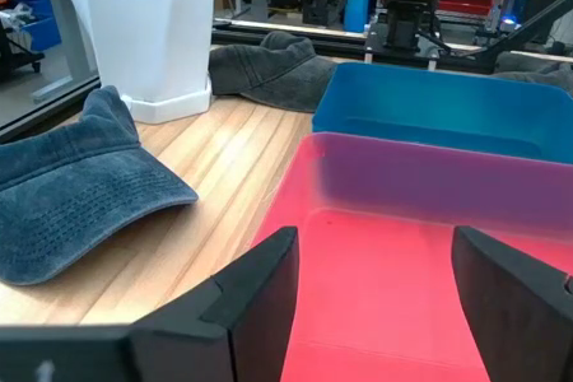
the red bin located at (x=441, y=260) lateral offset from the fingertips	right by 2.6 inches
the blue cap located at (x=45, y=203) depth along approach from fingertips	6.0 inches
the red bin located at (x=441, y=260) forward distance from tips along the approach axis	7.0 inches
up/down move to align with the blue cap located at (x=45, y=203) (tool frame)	down by 2.1 inches
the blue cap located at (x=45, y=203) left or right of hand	left
